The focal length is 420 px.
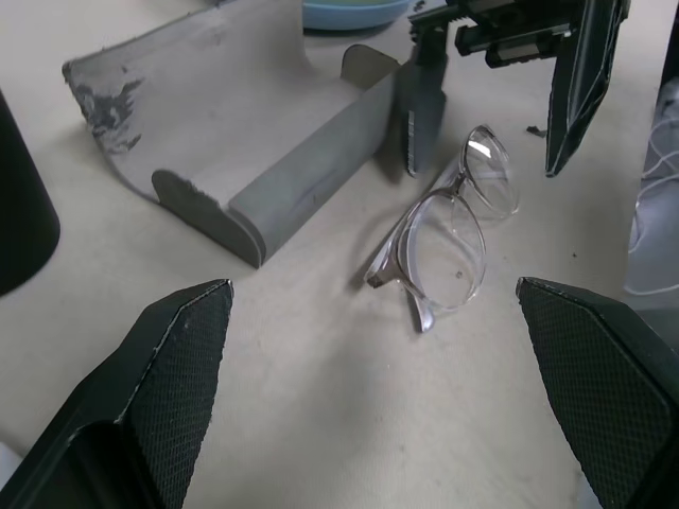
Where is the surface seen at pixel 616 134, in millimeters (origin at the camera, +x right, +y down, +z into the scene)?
(184, -83, 272)

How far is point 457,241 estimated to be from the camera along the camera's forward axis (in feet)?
0.637

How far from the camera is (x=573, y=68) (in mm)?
152

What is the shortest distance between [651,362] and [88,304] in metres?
0.166

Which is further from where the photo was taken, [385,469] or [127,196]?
[127,196]

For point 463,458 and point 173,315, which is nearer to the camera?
point 173,315

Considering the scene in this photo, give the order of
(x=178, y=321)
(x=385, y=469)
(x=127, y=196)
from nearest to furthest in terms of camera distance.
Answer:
(x=178, y=321) → (x=385, y=469) → (x=127, y=196)

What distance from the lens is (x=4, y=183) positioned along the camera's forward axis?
0.446 ft

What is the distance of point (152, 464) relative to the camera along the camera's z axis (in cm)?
6.1

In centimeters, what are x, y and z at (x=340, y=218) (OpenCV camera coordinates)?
(0.0, -1.8, 19.4)

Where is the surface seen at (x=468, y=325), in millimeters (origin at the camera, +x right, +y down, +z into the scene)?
(51, 26, 166)

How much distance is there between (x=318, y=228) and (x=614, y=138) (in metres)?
0.216

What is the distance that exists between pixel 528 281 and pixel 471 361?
0.068m

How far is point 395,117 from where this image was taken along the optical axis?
21.9cm

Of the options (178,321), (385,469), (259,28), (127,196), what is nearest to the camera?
(178,321)

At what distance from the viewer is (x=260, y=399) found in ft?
0.452

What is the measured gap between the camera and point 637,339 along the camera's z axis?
2.60 inches

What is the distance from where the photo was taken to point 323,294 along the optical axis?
0.167 m

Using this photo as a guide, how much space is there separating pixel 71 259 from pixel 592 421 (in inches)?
6.99

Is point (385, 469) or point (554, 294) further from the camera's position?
point (385, 469)

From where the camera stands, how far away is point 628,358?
2.49 inches

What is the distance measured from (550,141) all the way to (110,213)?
0.183 meters

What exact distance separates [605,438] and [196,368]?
0.072m
